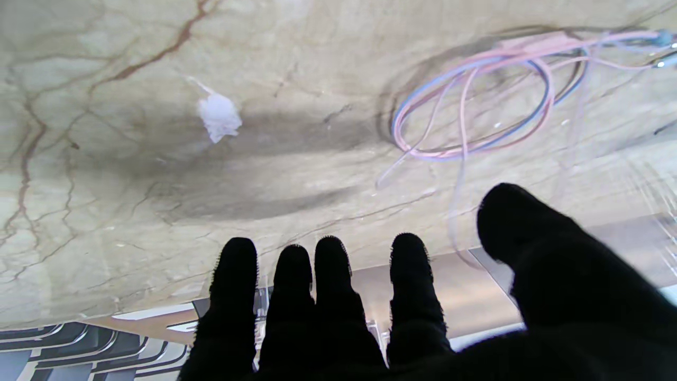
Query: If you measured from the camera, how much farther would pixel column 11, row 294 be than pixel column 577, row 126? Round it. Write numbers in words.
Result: Eight centimetres.
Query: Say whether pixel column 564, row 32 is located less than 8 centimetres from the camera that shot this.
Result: No.
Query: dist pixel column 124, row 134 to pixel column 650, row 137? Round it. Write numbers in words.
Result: Thirty-five centimetres.
